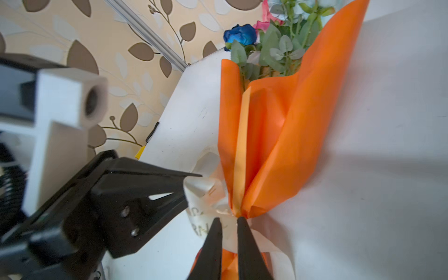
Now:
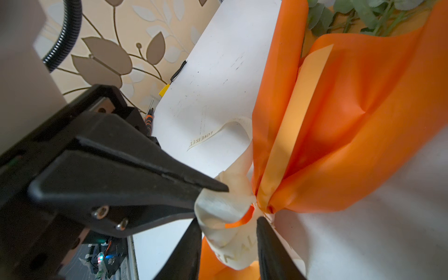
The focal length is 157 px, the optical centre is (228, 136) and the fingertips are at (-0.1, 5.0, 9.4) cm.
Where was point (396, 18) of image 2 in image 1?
[295, 63]
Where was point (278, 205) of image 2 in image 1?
[248, 206]
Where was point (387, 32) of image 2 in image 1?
[293, 72]
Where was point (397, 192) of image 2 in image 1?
[329, 174]
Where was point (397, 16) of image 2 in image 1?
[295, 62]
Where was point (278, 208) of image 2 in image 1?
[248, 209]
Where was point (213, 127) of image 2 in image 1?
[190, 168]
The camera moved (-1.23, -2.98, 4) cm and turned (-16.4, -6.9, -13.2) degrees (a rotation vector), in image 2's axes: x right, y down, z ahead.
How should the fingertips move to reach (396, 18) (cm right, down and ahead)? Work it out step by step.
Same point in image 1: (295, 63)
Lens distortion: small, but non-square pixels can throw off triangulation
Depth by eye ~ 17.2 cm
Right of the camera ~ 18.5 cm
Down from the camera ~ -12.2 cm
From the fingertips = (right, down, depth) - fingertips = (18.5, -12.2, 17.2) - (-0.1, 5.0, 9.4) = (18.6, -17.2, 7.8) cm
Between the fingers? no
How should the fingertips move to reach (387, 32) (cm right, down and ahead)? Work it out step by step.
Same point in image 1: (293, 72)
Lens distortion: small, but non-square pixels can throw off triangulation
Depth by eye ~ 17.4 cm
Right of the camera ~ 17.7 cm
Down from the camera ~ -10.8 cm
From the fingertips = (right, down, depth) - fingertips = (17.7, -10.8, 17.4) - (-0.1, 5.0, 9.4) = (17.8, -15.8, 8.0) cm
Between the fingers? no
